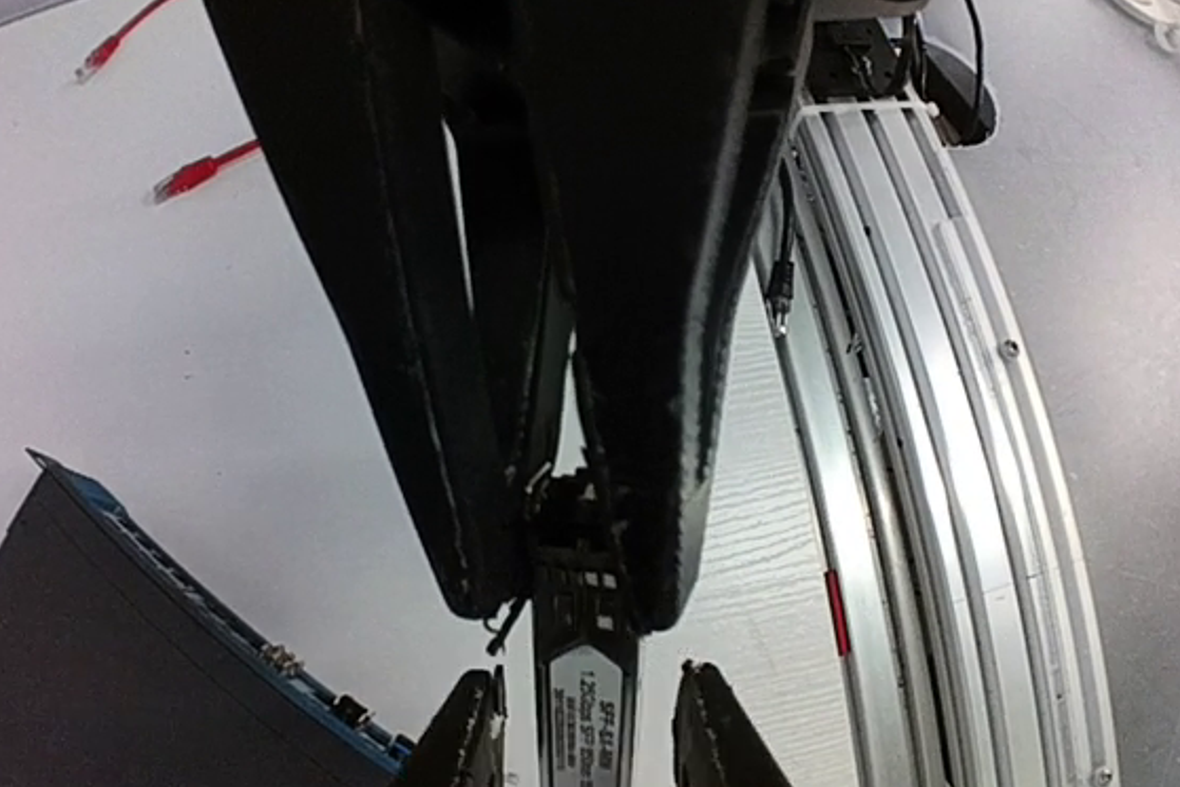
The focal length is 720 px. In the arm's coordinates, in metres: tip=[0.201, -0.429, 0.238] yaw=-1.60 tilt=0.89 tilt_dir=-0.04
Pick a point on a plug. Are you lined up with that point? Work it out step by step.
Plug: at (585, 735)
Where the gripper would land if lowered vertically: (588, 703)
Offset right in the picture ≈ 0.000 m
Offset up in the picture ≈ -0.006 m
Picture right, in the arm's axes = (cos(yaw), sin(yaw)) = (cos(-1.60), sin(-1.60)) = (-0.029, -1.000)
Picture up, in the arm's axes = (-sin(yaw), cos(yaw)) = (1.000, -0.029)
Move = offset right * picture right + offset up * picture up = 0.000 * (-0.029, -1.000) + (-0.006) * (1.000, -0.029) = (-0.006, 0.000) m
Goal = tip + move = (0.201, -0.429) + (-0.006, 0.000) = (0.195, -0.429) m
Distance to move = sqrt((-0.006)^2 + 0.000^2) = 0.006 m
Lined up (within 0.02 m)? 0.006 < 0.02, so yes
